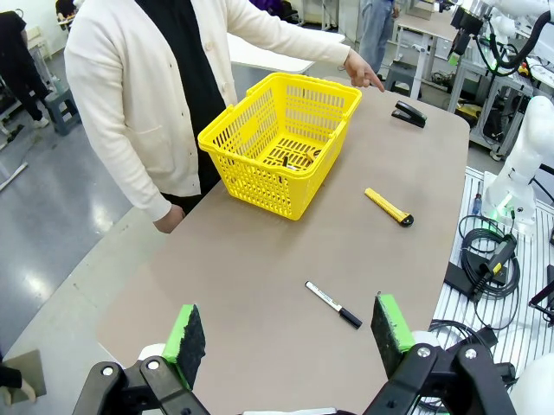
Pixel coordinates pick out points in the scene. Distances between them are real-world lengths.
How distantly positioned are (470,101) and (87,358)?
136.77 inches

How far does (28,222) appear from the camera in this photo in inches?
76.34

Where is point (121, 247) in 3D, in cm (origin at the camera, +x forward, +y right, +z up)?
(176.7, -94.9, -22.6)

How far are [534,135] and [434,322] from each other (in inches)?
23.18

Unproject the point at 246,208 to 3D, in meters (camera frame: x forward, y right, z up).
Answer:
(0.743, -0.070, 0.005)

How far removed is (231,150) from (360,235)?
1.176ft

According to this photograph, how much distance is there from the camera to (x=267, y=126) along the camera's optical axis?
0.844m

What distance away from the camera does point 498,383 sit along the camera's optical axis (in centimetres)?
7.3

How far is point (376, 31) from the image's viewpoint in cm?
235.5

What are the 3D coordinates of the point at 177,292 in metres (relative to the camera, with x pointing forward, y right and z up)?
(0.612, -0.202, -0.169)

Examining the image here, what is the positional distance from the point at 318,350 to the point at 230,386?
17.1 cm

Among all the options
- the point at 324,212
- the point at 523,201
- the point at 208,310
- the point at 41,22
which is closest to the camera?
the point at 208,310

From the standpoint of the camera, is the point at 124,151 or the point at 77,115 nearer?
the point at 124,151

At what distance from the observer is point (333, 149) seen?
0.698 m

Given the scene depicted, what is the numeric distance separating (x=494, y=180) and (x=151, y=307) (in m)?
1.101

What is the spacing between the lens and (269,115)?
2.720 feet

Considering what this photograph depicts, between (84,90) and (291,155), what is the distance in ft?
1.807

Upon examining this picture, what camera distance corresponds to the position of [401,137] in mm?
900

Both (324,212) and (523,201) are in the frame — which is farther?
(523,201)

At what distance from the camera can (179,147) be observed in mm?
737

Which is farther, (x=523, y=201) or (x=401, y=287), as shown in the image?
(x=523, y=201)

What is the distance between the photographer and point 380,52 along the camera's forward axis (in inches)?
100.91

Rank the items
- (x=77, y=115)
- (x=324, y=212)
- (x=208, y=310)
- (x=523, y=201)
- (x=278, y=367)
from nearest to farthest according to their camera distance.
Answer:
(x=278, y=367) < (x=208, y=310) < (x=324, y=212) < (x=523, y=201) < (x=77, y=115)
